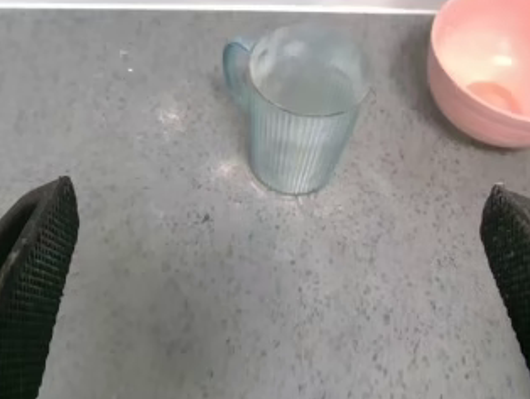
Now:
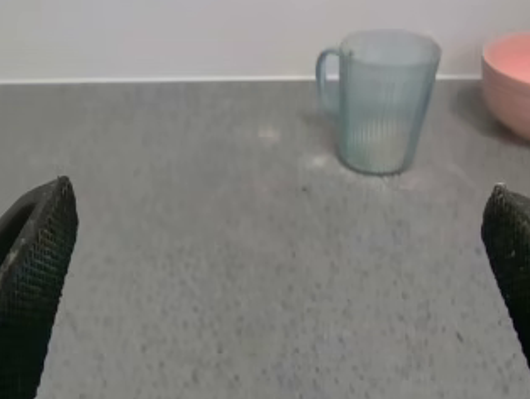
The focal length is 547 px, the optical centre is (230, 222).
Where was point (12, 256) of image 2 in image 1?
on the gripper
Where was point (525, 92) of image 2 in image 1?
[470, 104]
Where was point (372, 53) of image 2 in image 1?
[291, 47]
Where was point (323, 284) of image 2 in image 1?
[217, 372]
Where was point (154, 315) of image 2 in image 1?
out of view
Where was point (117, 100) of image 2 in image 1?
out of view
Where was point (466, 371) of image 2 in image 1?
out of view
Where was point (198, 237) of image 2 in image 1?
[82, 299]
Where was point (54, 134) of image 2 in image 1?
out of view
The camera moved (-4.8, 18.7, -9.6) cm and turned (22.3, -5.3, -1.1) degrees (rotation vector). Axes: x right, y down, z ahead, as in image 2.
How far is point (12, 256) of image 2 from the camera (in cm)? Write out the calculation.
In image 1: it moves with the camera, so can't triangulate
Depth ≈ 9.2 cm
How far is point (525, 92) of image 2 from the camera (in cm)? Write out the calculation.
In image 1: (470, 104)
Lens distortion: small
Without the rotation = (470, 104) rotated by (-22.3, 5.3, 1.1) degrees = (532, 325)
Shift in y = 325 − 92 = 233 px
Pixels from centre = 325 − 222 = 103 px
Depth = (focal length × move down − pixels from centre × move ahead) / shift = (547 × 18.7 − 103 × (-9.6)) / 233 = (10228.9 − (-988.8)) / 233 = 11217.7 / 233 = 48.1 cm
